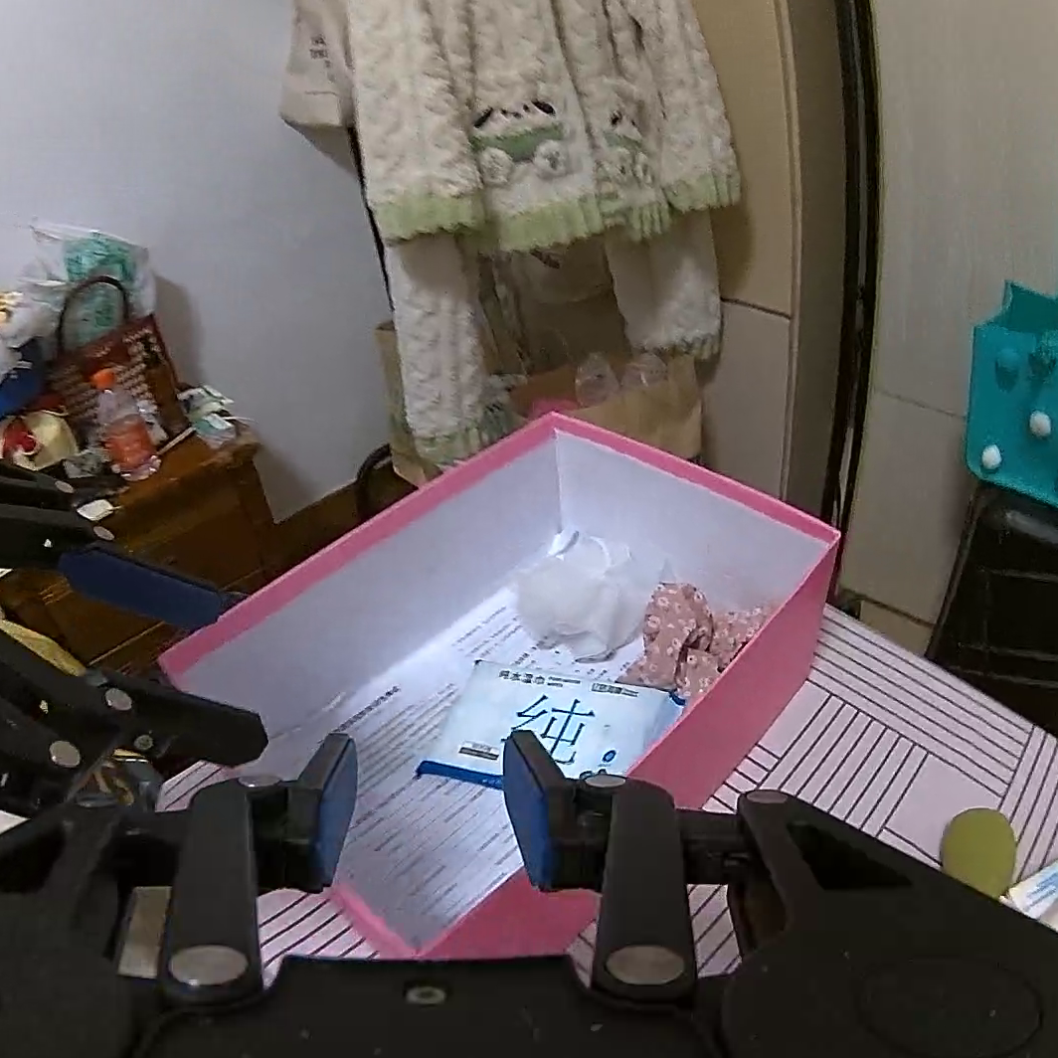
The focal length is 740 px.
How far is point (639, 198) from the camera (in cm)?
90.1
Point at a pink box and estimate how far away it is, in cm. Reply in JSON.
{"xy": [334, 573], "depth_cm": 39.9}
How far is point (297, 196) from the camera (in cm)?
131.6
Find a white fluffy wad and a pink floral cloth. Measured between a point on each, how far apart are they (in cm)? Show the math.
White fluffy wad: pixel (579, 594), depth ≈ 43.0 cm
Pink floral cloth: pixel (694, 633), depth ≈ 39.0 cm
Offset in the image plane ≈ 6.2 cm
Depth offset = 43.0 - 39.0 = 4.0 cm
Straight-line distance = √(offset in the image plane² + depth offset²) = √(6.2² + 4.0²) = 7.4 cm
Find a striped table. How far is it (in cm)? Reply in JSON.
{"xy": [935, 752], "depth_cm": 34.0}
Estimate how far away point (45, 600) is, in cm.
100.9
